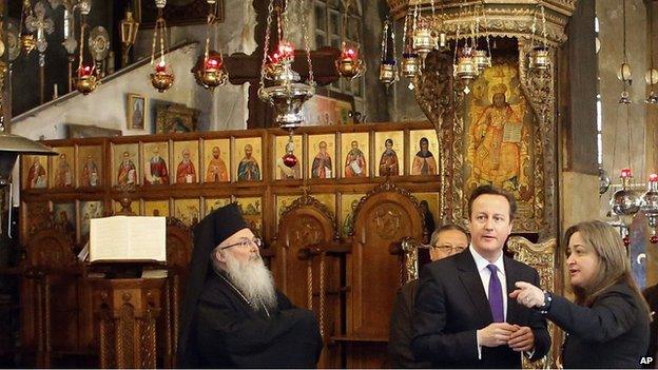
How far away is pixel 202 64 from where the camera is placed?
442 inches

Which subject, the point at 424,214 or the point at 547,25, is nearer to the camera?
the point at 547,25

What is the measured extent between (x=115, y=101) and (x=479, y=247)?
45.6 ft

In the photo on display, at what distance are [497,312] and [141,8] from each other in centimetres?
1627

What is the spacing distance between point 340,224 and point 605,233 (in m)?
7.59

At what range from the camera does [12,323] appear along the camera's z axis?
15320 mm

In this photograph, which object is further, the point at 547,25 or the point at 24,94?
the point at 24,94

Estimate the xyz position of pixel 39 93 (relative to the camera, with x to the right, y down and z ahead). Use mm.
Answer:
(-3942, -1249, 19141)

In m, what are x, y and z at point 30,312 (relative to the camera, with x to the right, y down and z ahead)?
(-3.07, 1.31, 14.42)

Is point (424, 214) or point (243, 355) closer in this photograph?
point (243, 355)

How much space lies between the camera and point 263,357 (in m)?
6.66

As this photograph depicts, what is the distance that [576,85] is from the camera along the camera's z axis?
10984 mm

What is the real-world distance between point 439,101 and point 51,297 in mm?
5352

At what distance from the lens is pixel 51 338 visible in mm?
14336

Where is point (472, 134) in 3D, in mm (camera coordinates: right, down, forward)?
(1137, -400, 11102)

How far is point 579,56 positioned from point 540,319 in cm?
595

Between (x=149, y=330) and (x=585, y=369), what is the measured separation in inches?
248

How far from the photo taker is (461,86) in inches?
428

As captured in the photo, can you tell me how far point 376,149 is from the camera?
13.0 meters

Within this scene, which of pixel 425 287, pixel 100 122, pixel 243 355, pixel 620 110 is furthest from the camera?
pixel 620 110

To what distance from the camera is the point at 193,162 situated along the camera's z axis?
46.0 feet

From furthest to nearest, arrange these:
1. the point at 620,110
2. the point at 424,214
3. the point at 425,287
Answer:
1. the point at 620,110
2. the point at 424,214
3. the point at 425,287

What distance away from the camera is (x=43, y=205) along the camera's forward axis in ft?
48.3
